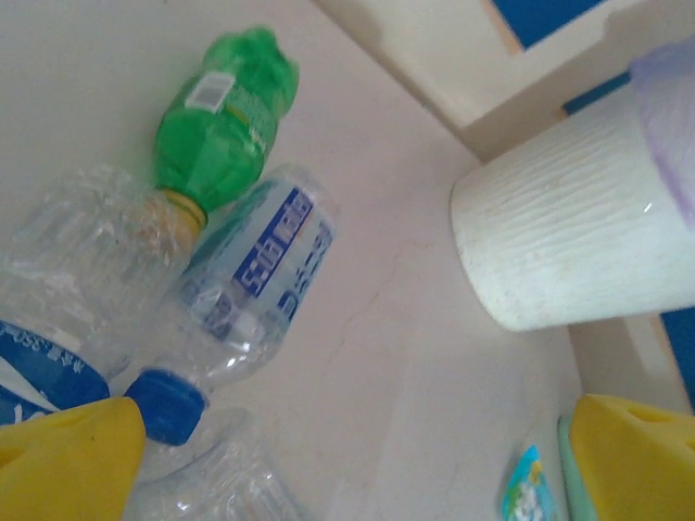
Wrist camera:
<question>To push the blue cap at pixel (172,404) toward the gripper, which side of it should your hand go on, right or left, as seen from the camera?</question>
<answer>left</answer>
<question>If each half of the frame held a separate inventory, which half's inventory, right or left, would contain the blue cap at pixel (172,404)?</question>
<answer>left</answer>
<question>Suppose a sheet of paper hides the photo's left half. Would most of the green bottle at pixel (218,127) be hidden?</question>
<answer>yes</answer>
